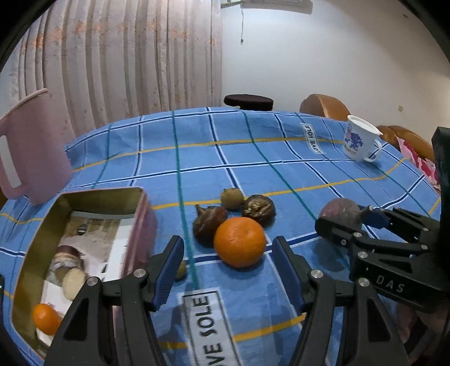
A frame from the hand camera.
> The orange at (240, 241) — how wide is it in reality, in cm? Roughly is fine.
I'd say 5 cm.
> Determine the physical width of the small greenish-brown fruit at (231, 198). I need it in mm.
28 mm wide.
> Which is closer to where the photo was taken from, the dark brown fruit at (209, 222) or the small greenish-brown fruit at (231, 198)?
The dark brown fruit is closer to the camera.
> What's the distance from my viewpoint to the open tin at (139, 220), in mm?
The depth is 140 mm.
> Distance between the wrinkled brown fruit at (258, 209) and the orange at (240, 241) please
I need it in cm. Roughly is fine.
About 6 cm.
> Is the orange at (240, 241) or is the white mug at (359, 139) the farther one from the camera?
The more distant is the white mug.
